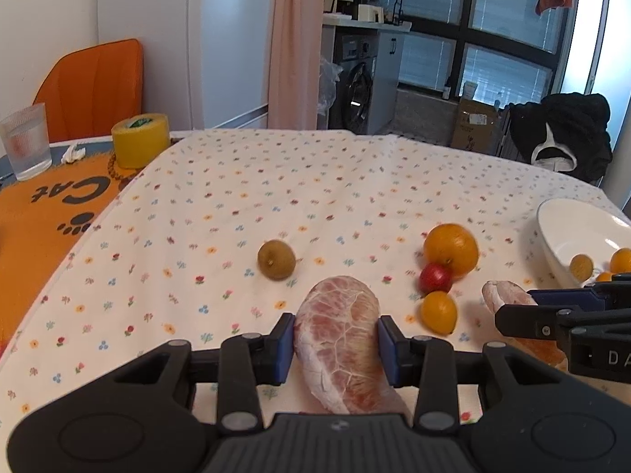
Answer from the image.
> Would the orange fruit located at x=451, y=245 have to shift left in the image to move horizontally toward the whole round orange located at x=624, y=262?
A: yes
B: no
B
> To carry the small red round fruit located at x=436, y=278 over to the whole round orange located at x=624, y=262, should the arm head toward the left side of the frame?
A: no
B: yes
A
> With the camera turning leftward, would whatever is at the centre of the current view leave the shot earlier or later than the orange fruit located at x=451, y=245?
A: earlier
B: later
B
